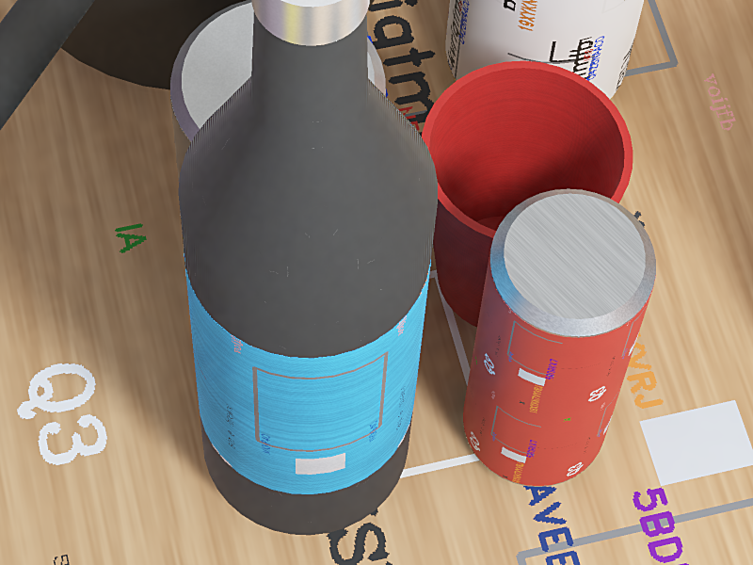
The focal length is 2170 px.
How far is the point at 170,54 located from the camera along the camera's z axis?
33.13 inches

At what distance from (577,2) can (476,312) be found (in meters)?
0.120

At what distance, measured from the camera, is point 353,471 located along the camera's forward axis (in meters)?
0.738

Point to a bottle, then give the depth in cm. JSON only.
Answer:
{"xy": [307, 274], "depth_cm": 61.0}

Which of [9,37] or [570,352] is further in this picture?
[9,37]

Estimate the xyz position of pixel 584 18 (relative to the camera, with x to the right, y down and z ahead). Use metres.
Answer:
(0.076, -0.097, 0.793)

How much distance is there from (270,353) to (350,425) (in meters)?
0.062

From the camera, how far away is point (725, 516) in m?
0.791

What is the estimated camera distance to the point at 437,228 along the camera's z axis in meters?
0.770

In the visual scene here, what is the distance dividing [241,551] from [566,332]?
0.553 feet

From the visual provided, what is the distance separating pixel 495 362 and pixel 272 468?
0.083m

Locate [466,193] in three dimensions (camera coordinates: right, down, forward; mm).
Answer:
(34, -34, 819)

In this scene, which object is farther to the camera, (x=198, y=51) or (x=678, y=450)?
(x=678, y=450)

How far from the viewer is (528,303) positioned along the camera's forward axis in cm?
67.8

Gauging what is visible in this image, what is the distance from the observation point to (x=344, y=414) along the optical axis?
69.2 cm

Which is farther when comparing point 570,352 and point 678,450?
point 678,450

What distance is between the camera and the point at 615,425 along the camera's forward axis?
806 mm

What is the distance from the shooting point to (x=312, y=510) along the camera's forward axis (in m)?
0.761
